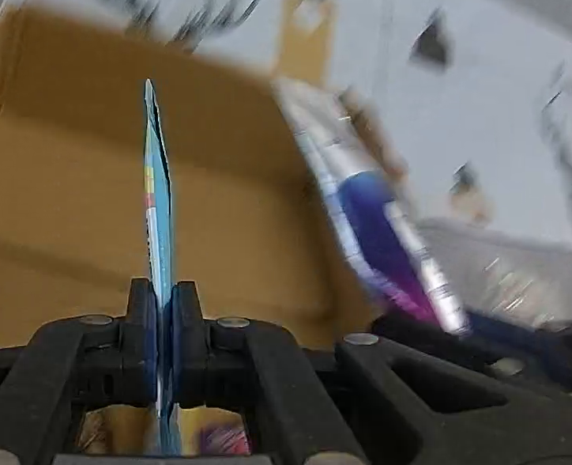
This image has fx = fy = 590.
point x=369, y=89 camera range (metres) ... 0.635
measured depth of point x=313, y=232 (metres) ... 0.484
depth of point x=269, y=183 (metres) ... 0.497
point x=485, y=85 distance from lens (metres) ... 0.708
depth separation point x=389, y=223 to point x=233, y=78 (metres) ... 0.237
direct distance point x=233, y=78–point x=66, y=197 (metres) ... 0.149
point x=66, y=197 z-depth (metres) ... 0.393
